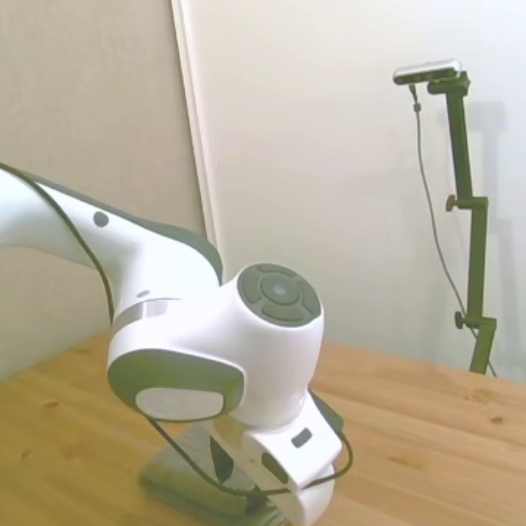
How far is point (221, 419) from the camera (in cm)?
53.1
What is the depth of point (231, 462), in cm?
67.9
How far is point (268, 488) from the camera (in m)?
0.57
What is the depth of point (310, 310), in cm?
44.6
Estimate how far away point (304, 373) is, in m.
0.47
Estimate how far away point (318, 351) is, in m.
0.47
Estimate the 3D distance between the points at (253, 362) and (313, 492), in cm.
16.1
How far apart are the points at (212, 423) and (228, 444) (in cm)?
2.7
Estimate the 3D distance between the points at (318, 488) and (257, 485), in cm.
10.4
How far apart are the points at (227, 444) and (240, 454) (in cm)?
2.1
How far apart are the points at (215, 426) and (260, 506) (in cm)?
10.3
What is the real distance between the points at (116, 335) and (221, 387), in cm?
9.6
